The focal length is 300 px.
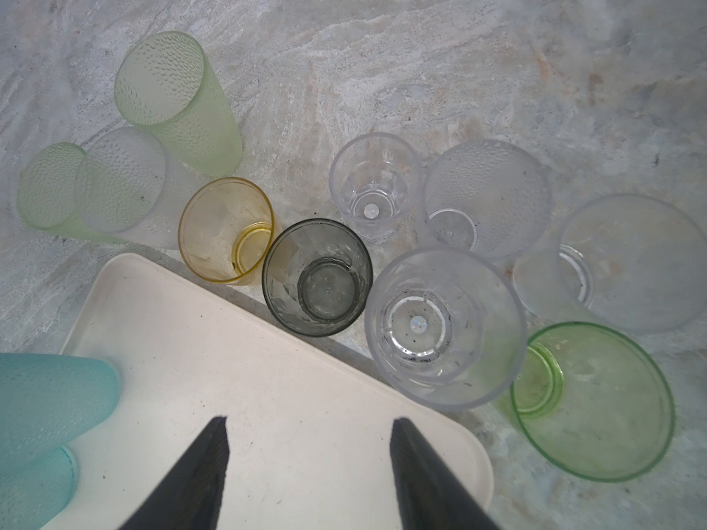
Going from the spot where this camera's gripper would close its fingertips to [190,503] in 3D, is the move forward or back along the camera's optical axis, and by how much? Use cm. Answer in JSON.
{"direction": "back", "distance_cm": 3.2}

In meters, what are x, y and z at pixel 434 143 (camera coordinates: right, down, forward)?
(0.072, -0.106, 0.291)

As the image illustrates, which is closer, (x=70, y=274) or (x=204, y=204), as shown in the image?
(x=204, y=204)

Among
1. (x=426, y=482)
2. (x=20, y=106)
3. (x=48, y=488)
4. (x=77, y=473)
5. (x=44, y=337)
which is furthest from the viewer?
(x=20, y=106)

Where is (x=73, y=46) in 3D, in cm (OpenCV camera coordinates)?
(-36.9, -27.2, 34.2)

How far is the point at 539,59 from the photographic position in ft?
0.989

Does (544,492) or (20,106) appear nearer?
(544,492)

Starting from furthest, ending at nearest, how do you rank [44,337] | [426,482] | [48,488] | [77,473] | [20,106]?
1. [20,106]
2. [44,337]
3. [77,473]
4. [48,488]
5. [426,482]

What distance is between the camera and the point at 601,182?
278mm

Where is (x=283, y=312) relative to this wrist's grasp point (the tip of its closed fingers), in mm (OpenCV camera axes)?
(-35, -19, 109)

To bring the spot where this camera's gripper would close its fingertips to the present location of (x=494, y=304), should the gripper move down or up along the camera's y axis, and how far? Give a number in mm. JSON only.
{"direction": "up", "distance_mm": 28}

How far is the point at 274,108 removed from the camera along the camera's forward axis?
30.7cm

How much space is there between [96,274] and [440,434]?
0.358 m

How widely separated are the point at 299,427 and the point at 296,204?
0.188m

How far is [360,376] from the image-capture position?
0.814 ft

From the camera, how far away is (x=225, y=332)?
10.32 inches

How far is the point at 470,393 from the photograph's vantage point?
0.176 metres

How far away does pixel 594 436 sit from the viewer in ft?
0.653

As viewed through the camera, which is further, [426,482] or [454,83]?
[454,83]

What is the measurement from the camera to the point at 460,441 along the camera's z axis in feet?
0.787

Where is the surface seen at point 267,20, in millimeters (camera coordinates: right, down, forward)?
(-100, -262, 329)

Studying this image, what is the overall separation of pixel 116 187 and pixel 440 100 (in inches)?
11.55

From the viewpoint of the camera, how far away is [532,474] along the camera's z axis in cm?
23.9

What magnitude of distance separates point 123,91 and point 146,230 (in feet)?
0.359

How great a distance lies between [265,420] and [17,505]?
19.1 centimetres

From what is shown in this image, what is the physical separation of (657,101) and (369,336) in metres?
0.313

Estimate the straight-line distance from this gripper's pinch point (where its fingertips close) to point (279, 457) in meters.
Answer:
0.186
